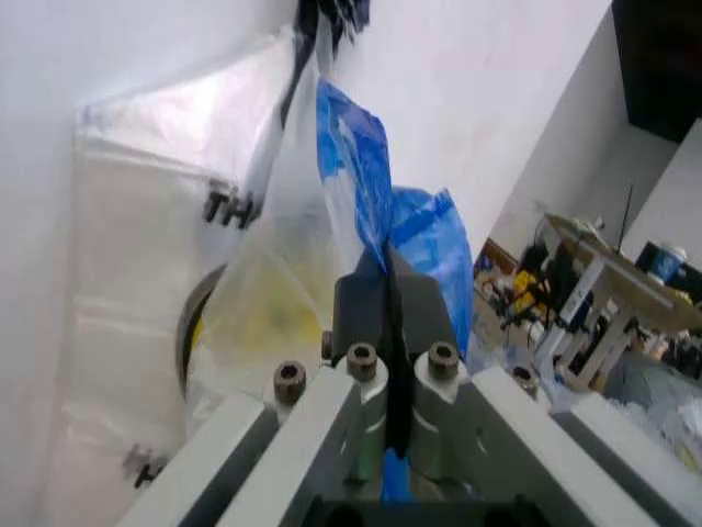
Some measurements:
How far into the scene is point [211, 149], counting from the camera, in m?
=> Estimated at 0.253 meters.
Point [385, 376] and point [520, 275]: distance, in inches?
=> 191.7 inches or so.
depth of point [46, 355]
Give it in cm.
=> About 27.7 centimeters from the camera.
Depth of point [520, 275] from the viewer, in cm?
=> That's 447.2 centimeters.
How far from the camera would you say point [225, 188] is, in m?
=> The depth is 0.256 meters.
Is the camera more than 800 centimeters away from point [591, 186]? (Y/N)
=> N
